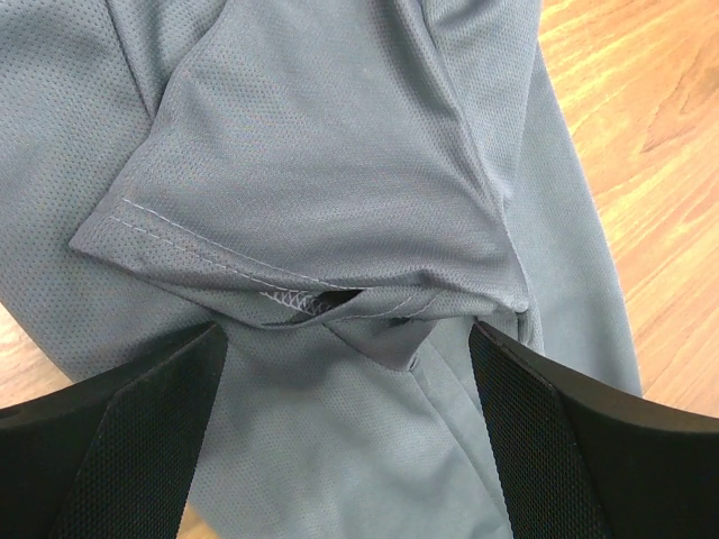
| closer: the surface at [635, 34] or the surface at [508, 393] | the surface at [508, 393] |
| the surface at [344, 195] distance from viewpoint | 15.3 cm |
| z offset the surface at [103, 66] from the surface at [140, 500] | 2.7 cm |
| viewer distance to the surface at [279, 340] | 15.9 cm |
| the surface at [381, 46] distance from viewpoint | 15.6 cm |
| the surface at [344, 195] / the surface at [140, 500] distance | 10.5 cm |
